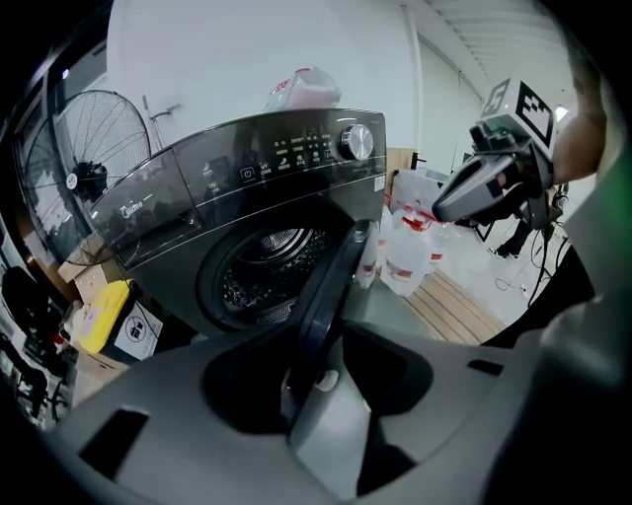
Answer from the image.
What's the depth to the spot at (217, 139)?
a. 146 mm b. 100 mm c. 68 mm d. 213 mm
a.
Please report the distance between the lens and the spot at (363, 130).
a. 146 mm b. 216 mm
b.
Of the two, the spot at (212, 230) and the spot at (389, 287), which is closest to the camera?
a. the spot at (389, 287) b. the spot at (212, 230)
b.
